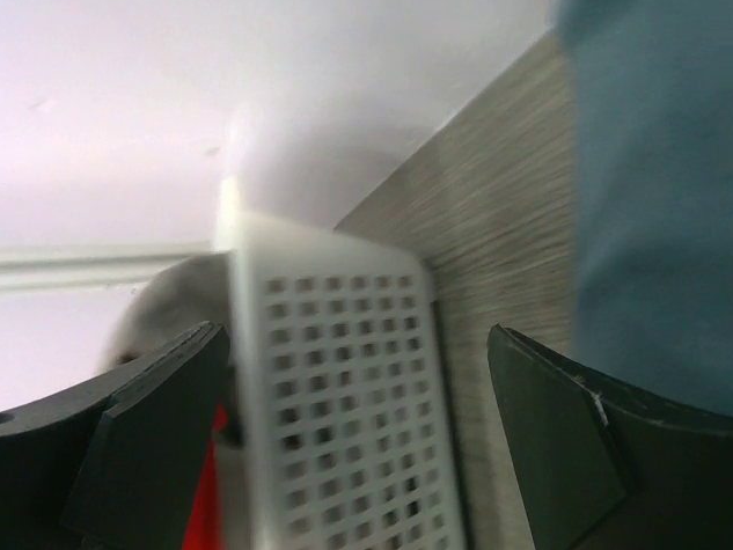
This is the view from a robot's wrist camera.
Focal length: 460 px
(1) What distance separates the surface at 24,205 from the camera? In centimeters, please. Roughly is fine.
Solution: 26
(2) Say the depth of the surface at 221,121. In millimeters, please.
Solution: 197
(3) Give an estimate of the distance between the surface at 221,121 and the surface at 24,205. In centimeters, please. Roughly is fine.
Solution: 15
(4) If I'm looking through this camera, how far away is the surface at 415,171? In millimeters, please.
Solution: 258
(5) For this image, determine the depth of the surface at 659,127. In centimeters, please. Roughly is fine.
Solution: 12
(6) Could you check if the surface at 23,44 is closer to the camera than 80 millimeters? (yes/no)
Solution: No
